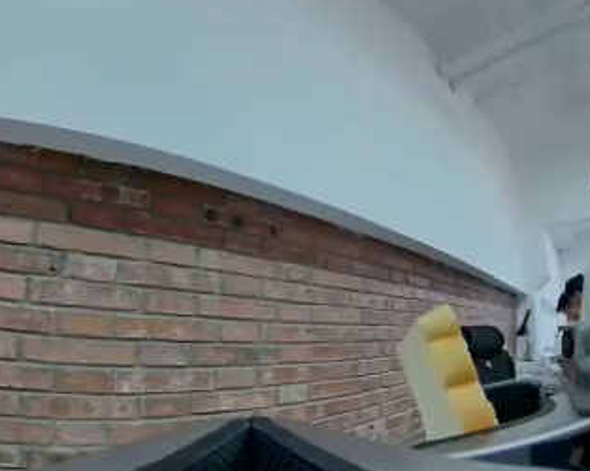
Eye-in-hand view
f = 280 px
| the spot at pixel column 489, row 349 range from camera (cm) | 142.1 |
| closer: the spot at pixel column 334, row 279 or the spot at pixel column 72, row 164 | spot at pixel column 72, row 164 |
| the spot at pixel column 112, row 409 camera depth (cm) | 43.5 |
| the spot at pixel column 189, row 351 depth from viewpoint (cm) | 57.5 |
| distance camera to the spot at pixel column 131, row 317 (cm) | 51.6 |
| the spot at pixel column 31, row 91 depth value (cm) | 37.2 |
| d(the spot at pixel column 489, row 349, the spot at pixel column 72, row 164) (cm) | 200.3 |
